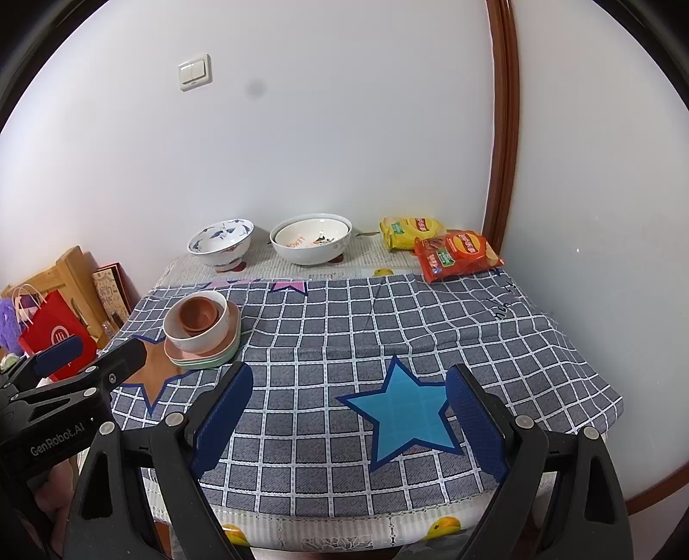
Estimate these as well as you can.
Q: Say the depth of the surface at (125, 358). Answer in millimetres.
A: 107 mm
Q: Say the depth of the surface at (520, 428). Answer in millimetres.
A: 67 mm
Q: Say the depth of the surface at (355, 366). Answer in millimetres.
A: 386 mm
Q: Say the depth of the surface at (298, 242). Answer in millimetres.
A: 677 mm
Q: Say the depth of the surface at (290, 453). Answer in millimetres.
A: 280 mm
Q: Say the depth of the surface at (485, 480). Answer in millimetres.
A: 228 mm
